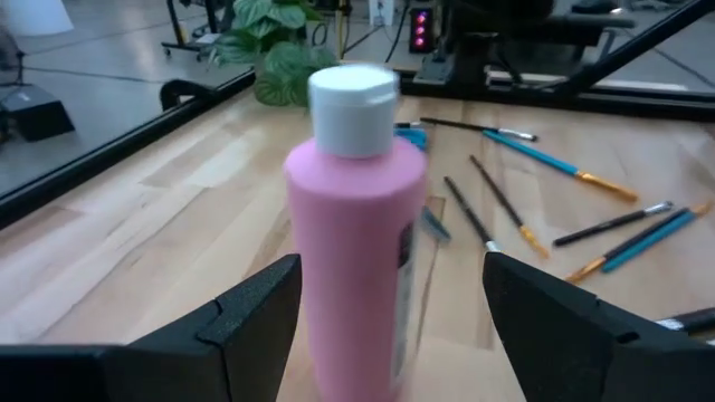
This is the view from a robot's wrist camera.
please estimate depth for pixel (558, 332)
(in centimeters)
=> 7.2cm
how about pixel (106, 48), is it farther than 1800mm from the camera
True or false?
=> true
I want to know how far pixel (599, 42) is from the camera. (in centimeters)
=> 85.5cm
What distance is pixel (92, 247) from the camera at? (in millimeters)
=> 288mm
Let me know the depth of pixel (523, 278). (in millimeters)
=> 85mm
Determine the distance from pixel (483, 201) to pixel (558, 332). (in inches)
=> 11.0in
